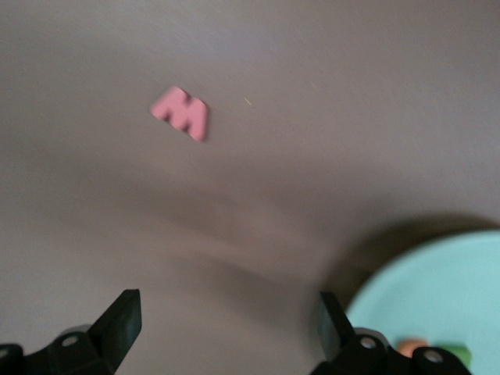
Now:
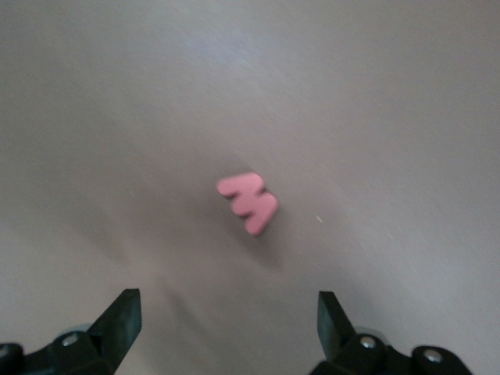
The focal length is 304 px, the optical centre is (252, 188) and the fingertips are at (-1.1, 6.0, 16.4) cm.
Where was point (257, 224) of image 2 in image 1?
[198, 130]
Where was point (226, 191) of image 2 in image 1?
[160, 113]
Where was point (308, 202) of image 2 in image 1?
[231, 91]
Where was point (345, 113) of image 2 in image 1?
out of view
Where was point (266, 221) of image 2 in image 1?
[203, 124]
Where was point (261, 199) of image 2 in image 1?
[190, 107]
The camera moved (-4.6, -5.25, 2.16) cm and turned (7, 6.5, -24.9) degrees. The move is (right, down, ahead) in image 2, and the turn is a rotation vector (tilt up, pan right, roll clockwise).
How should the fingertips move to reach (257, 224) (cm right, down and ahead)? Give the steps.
Match in image 1: (198, 130)
Lens distortion: small
Corrected for the turn = (198, 130) rotated by (-7, -6.5, 24.9) degrees = (186, 141)
Parallax in y = 141 - 224 = -83 px
Pixels from centre = 141 - 188 = -47 px
Depth = (focal length * move down - pixels from centre * move ahead) / parallax = (304 * (-5.25) - (-47) * 2.16) / (-83) = (-1596 - (-101.52)) / (-83) = -1494.48 / (-83) = 18.0 cm
Right of the camera = (x - centre x) * depth / focal length = (257 - 252) * 18.0 / 304 = 0.3 cm
Down from the camera = (y - centre y) * depth / focal length = (224 - 188) * 18.0 / 304 = 2.1 cm
Offset = (right, down, depth) - fingertips = (0.3, 2.1, 18.0) - (-1.1, 6.0, 16.4) = (1.4, -3.9, 1.6) cm
Between the fingers? no
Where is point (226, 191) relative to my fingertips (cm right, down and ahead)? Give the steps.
Match in image 1: (160, 113)
Lens distortion: small
Corrected for the turn = (160, 113) rotated by (-7, -6.5, 24.9) degrees = (158, 109)
Parallax in y = 109 - 191 = -82 px
Pixels from centre = 109 - 188 = -79 px
Depth = (focal length * move down - pixels from centre * move ahead) / parallax = (304 * (-5.25) - (-79) * 2.16) / (-82) = (-1596 - (-170.64)) / (-82) = -1425.36 / (-82) = 17.4 cm
Right of the camera = (x - centre x) * depth / focal length = (226 - 252) * 17.4 / 304 = -1.5 cm
Down from the camera = (y - centre y) * depth / focal length = (191 - 188) * 17.4 / 304 = 0.2 cm
Offset = (right, down, depth) - fingertips = (-1.5, 0.2, 17.4) - (-1.1, 6.0, 16.4) = (-0.4, -5.8, 1.0) cm
Between the fingers? no
